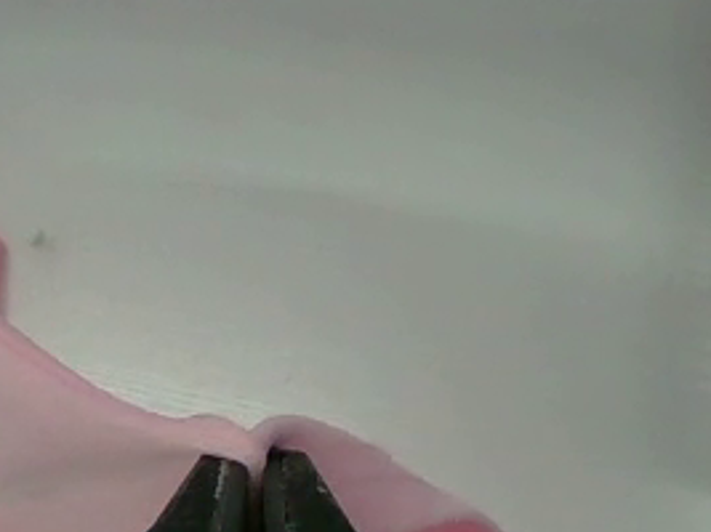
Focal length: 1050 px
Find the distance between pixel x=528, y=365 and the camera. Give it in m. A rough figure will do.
0.54
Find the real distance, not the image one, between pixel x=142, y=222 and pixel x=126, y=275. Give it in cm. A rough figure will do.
3
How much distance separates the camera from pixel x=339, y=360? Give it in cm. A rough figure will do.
55
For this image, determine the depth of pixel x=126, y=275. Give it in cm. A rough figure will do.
59
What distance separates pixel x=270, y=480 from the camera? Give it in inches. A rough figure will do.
5
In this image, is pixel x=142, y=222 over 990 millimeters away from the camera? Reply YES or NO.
NO
